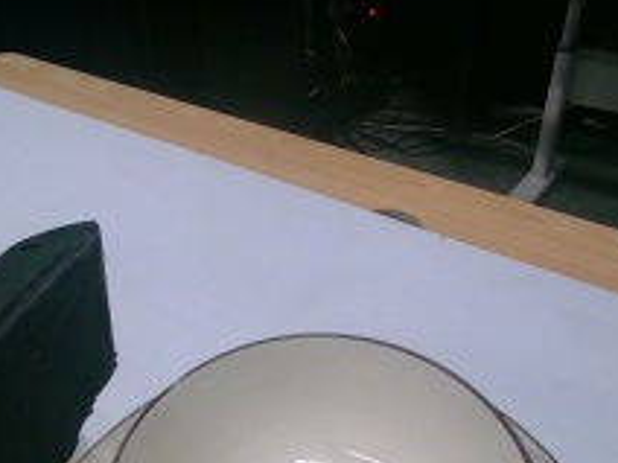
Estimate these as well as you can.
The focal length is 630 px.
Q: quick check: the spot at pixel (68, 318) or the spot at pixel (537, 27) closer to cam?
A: The spot at pixel (68, 318)
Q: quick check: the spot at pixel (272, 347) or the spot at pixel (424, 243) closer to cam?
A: The spot at pixel (272, 347)
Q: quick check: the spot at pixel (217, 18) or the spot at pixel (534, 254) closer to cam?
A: The spot at pixel (534, 254)
